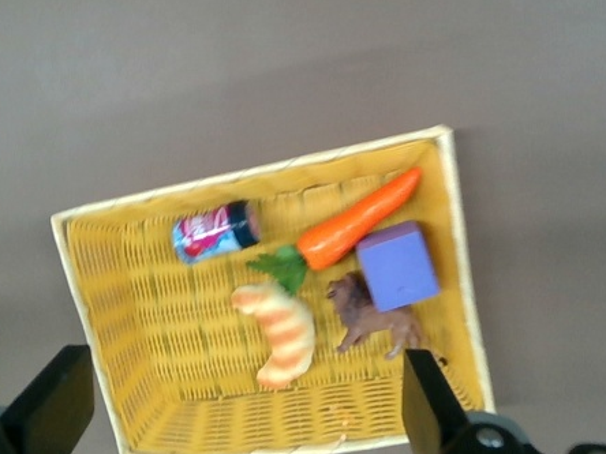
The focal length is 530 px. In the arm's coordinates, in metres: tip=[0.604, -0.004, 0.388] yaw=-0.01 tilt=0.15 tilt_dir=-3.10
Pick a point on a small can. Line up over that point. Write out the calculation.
Small can: at (228, 228)
Where the gripper would land: (328, 182)
Offset right in the picture ≈ -0.094 m
Offset up in the picture ≈ -0.040 m
Picture right, in the arm's axes = (cos(yaw), sin(yaw)) = (cos(-0.01), sin(-0.01)) = (1.000, -0.010)
Picture up, in the arm's axes = (-sin(yaw), cos(yaw)) = (0.010, 1.000)
Move = offset right × picture right + offset up × picture up = -0.094 × (1.000, -0.010) + (-0.040) × (0.010, 1.000) = (-0.094, -0.039) m
Target = tip + move = (0.604, -0.004) + (-0.094, -0.039) = (0.510, -0.043) m
Distance to move = √((-0.094)² + (-0.039)²) = 0.102 m
Already lined up (within 0.02 m)? 0.102 ≥ 0.02, so no
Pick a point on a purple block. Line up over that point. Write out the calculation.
Purple block: at (392, 254)
Where the gripper would land: (328, 182)
Offset right in the picture ≈ 0.062 m
Offset up in the picture ≈ -0.059 m
Picture right, in the arm's axes = (cos(yaw), sin(yaw)) = (cos(-0.01), sin(-0.01)) = (1.000, -0.010)
Picture up, in the arm's axes = (-sin(yaw), cos(yaw)) = (0.010, 1.000)
Move = offset right × picture right + offset up × picture up = 0.062 × (1.000, -0.010) + (-0.059) × (0.010, 1.000) = (0.061, -0.060) m
Target = tip + move = (0.604, -0.004) + (0.061, -0.060) = (0.665, -0.064) m
Distance to move = √(0.061² + (-0.060)²) = 0.086 m
Already lined up (within 0.02 m)? 0.086 ≥ 0.02, so no
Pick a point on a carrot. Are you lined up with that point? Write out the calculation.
Carrot: at (329, 240)
Where the gripper would land: (328, 182)
Offset right in the picture ≈ 0.003 m
Offset up in the picture ≈ -0.053 m
Picture right, in the arm's axes = (cos(yaw), sin(yaw)) = (cos(-0.01), sin(-0.01)) = (1.000, -0.010)
Picture up, in the arm's axes = (-sin(yaw), cos(yaw)) = (0.010, 1.000)
Move = offset right × picture right + offset up × picture up = 0.003 × (1.000, -0.010) + (-0.053) × (0.010, 1.000) = (0.002, -0.053) m
Target = tip + move = (0.604, -0.004) + (0.002, -0.053) = (0.606, -0.057) m
Distance to move = √(0.002² + (-0.053)²) = 0.053 m
Lined up (within 0.02 m)? 0.053 ≥ 0.02, so no
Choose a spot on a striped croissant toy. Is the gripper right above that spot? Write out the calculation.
Striped croissant toy: at (283, 316)
Where the gripper would land: (328, 182)
Offset right in the picture ≈ -0.045 m
Offset up in the picture ≈ -0.134 m
Picture right, in the arm's axes = (cos(yaw), sin(yaw)) = (cos(-0.01), sin(-0.01)) = (1.000, -0.010)
Picture up, in the arm's axes = (-sin(yaw), cos(yaw)) = (0.010, 1.000)
Move = offset right × picture right + offset up × picture up = -0.045 × (1.000, -0.010) + (-0.134) × (0.010, 1.000) = (-0.046, -0.134) m
Target = tip + move = (0.604, -0.004) + (-0.046, -0.134) = (0.558, -0.138) m
Distance to move = √((-0.046)² + (-0.134)²) = 0.142 m
Lined up (within 0.02 m)? 0.142 ≥ 0.02, so no
